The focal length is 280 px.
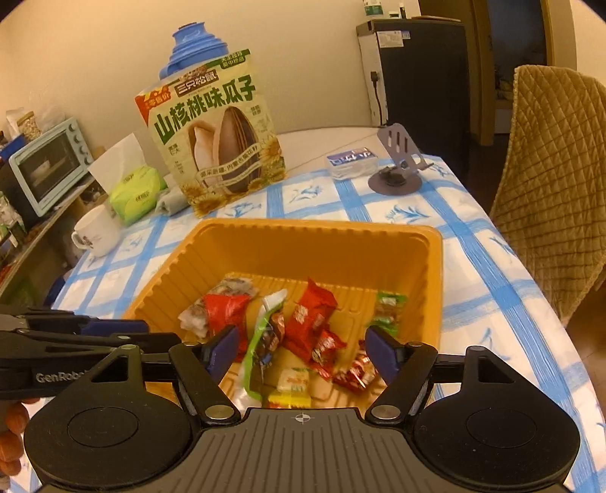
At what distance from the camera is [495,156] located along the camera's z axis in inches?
74.26

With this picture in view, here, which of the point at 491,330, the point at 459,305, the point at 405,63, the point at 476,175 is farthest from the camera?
the point at 476,175

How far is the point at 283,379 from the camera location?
0.214m

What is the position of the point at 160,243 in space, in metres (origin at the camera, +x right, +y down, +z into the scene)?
(-0.249, -0.033, 0.451)

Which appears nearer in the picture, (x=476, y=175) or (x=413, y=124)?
(x=413, y=124)

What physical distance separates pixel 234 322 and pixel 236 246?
107mm

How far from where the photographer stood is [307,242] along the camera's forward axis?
0.282 metres

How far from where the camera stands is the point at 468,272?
26.5cm

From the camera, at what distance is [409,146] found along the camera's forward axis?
37.4cm

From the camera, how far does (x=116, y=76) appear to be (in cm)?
80.8

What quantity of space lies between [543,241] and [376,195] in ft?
1.738

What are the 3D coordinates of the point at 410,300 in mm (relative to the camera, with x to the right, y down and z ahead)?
(94, 34, 234)

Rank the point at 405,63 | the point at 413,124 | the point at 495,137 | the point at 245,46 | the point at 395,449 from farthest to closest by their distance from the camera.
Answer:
the point at 495,137 → the point at 245,46 → the point at 413,124 → the point at 405,63 → the point at 395,449

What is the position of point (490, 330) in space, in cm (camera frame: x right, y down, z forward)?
(17.1, 6.2, 21.3)

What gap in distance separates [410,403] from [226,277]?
1.012 feet

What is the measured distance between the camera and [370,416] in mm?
57

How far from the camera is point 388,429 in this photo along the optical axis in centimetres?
5.1

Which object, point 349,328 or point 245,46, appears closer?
point 349,328

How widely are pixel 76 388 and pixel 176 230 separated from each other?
0.456 metres

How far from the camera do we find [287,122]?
103.8 centimetres

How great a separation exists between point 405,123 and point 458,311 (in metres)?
0.712

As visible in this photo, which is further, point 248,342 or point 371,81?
point 371,81

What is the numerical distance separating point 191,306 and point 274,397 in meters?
0.136
